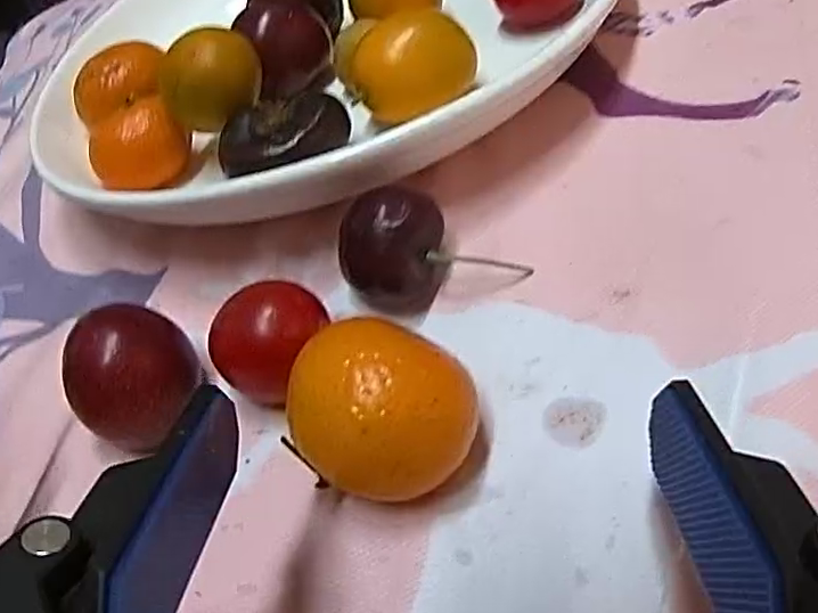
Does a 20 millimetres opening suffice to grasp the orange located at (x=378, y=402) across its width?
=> no
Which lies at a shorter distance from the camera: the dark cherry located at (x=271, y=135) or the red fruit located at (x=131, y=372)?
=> the red fruit
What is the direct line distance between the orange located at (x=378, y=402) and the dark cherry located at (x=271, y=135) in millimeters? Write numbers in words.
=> one hundred two millimetres
